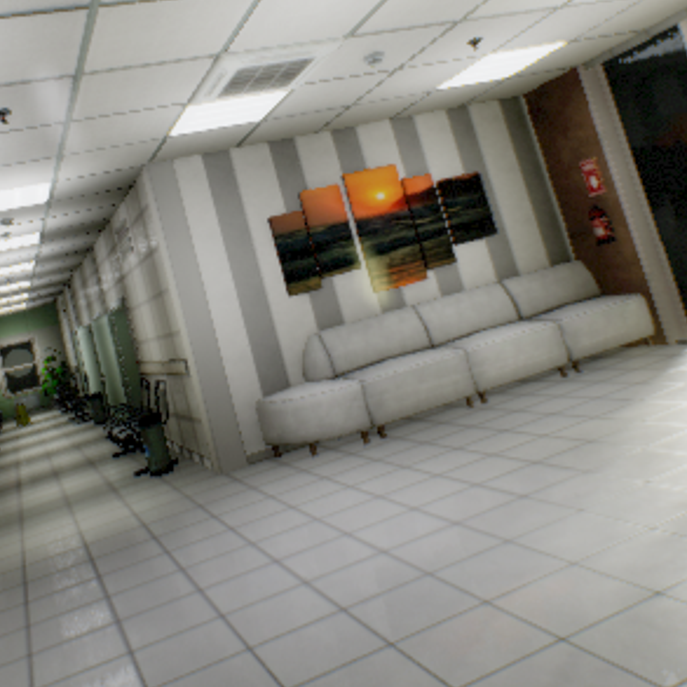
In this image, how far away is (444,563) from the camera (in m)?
4.34

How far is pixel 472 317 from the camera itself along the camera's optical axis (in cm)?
888

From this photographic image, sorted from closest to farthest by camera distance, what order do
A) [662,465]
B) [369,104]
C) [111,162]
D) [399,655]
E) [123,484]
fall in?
1. [399,655]
2. [662,465]
3. [111,162]
4. [369,104]
5. [123,484]

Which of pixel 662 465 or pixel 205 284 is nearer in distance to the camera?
pixel 662 465

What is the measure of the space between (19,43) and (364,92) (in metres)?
4.02

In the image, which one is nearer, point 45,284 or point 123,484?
point 123,484

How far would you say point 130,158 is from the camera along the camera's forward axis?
711 cm

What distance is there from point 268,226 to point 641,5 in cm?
418

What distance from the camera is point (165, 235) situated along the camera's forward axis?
7653 millimetres

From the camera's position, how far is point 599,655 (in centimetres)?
318

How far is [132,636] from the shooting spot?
4291mm

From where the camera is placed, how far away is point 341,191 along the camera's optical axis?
28.0 ft

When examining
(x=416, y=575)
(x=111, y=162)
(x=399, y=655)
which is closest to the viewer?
(x=399, y=655)

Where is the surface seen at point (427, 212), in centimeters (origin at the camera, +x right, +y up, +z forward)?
(95, 161, 893)

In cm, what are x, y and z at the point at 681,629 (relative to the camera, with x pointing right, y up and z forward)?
(121, -100, 324)

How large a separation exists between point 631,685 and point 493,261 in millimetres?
6798

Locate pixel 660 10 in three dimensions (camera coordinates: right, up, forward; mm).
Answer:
(2991, 3224, 7192)

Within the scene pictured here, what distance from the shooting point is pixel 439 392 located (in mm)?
7934

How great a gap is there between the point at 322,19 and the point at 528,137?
548cm

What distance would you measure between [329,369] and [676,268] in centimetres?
400

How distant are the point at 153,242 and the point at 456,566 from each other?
5.34m

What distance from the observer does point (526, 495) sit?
5.12 metres

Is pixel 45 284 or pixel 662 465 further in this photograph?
pixel 45 284
